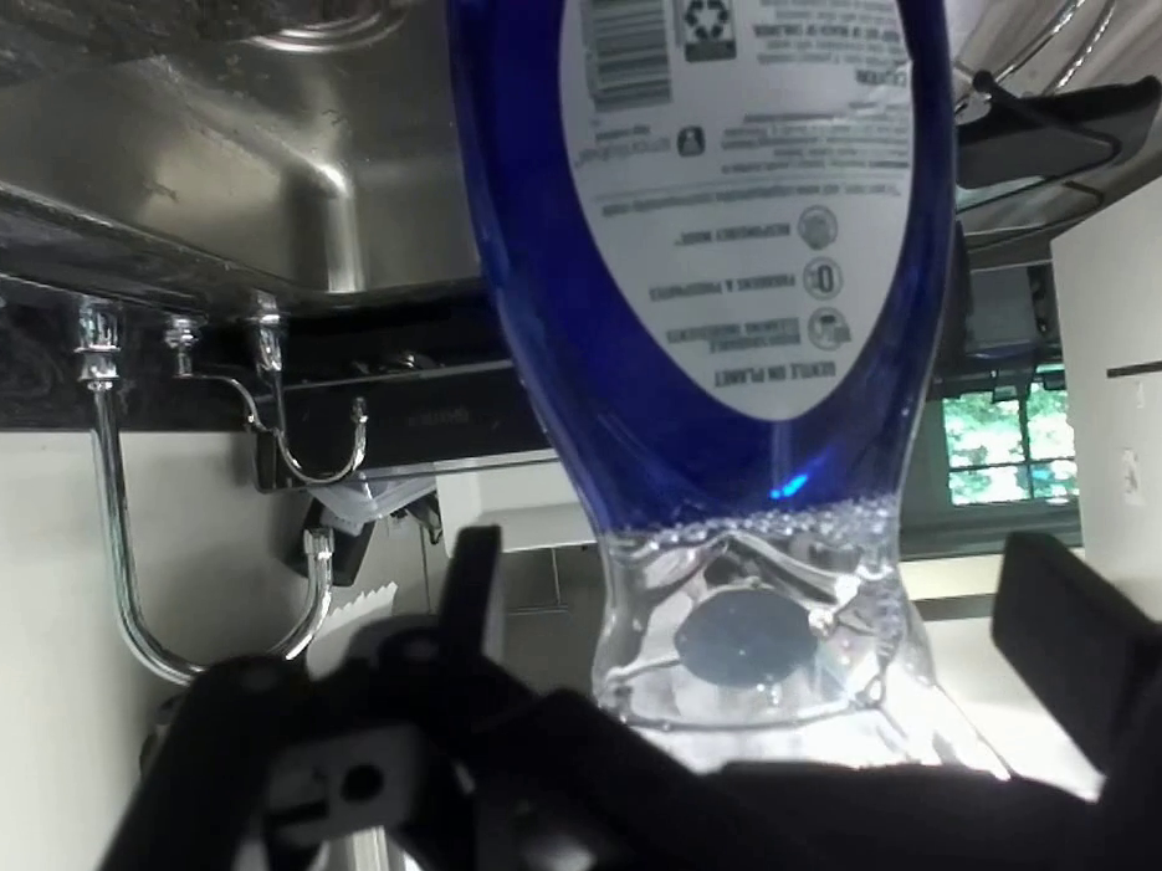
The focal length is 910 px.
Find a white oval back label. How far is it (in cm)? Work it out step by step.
Pixel: (745, 247)
Opposite edges: (583, 210), (907, 210)
Size in the image = 907 - 583 = 324 px
Physical size ≈ 6.7 cm
Depth = focal length * physical size / size in the image = 910 * 6.7 / 324 = 18.8 cm
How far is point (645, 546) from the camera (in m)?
0.19
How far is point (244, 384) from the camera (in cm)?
82.8
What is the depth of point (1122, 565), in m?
4.87
